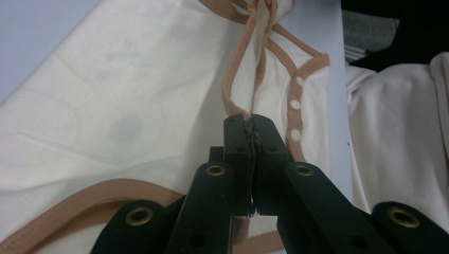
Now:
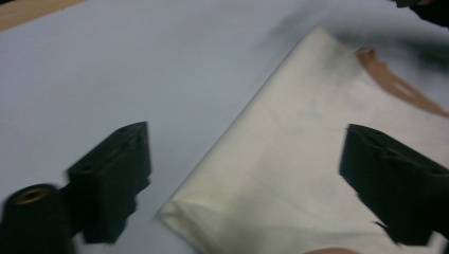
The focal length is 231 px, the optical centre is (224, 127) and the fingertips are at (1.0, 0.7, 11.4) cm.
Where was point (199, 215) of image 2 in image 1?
out of view
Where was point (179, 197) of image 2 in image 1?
out of view
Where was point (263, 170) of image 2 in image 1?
[49, 128]
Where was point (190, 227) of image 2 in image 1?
out of view
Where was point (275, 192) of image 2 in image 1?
[64, 146]
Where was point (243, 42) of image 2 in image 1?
out of view
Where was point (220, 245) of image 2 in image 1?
out of view
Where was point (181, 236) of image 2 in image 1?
out of view
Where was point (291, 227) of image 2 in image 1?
[80, 177]
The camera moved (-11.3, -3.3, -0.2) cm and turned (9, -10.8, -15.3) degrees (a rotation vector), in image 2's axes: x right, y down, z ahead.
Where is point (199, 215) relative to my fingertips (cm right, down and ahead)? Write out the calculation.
Same point in image 1: out of view, so can't triangulate
Estimated depth ≈ 14.7 cm
Right of the camera = (x − centre x) × depth / focal length = (199 − 224) × 14.7 / 231 = -1.6 cm
Down from the camera = (y − centre y) × depth / focal length = (215 − 127) × 14.7 / 231 = 5.6 cm
From the fingertips = (right, down, depth) − fingertips = (-1.6, 5.6, 14.7) − (1.0, 0.7, 11.4) = (-2.6, 4.9, 3.3) cm
Between the fingers? no
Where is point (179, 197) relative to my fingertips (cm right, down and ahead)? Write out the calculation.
Same point in image 1: out of view, so can't triangulate
Estimated depth ≈ 15.2 cm
Right of the camera = (x − centre x) × depth / focal length = (179 − 224) × 15.2 / 231 = -3.0 cm
Down from the camera = (y − centre y) × depth / focal length = (197 − 127) × 15.2 / 231 = 4.6 cm
From the fingertips = (right, down, depth) − fingertips = (-3.0, 4.6, 15.2) − (1.0, 0.7, 11.4) = (-4.0, 3.9, 3.8) cm
Between the fingers? no
